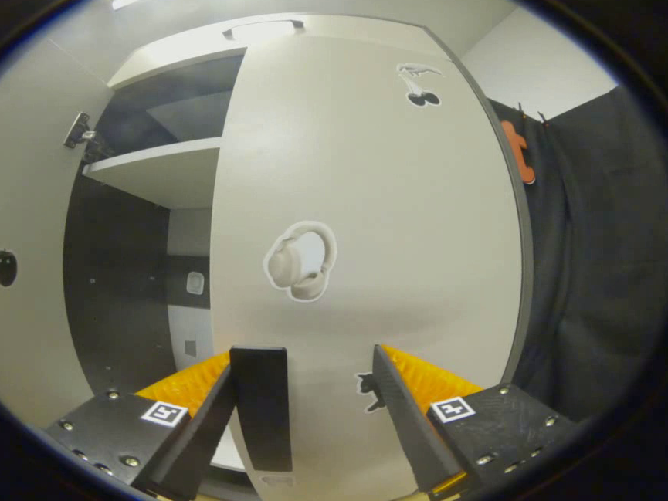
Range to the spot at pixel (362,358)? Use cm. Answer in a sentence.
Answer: From where the picture was taken, the spot at pixel (362,358) is about 15.3 centimeters away.
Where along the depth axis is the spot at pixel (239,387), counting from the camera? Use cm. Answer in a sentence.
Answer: The spot at pixel (239,387) appears at a camera distance of 11.7 centimeters.
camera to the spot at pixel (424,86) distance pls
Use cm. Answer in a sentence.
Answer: Along the camera's viewing axis, the spot at pixel (424,86) is 18.4 centimeters out.
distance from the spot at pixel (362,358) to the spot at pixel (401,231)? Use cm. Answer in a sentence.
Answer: In the real scene, the spot at pixel (362,358) and the spot at pixel (401,231) are separated by 10.1 centimeters, point to point.
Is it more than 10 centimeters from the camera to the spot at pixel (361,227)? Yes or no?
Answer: Yes.
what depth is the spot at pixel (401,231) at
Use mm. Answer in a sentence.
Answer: The z-distance from the camera to the spot at pixel (401,231) is 164 millimeters.
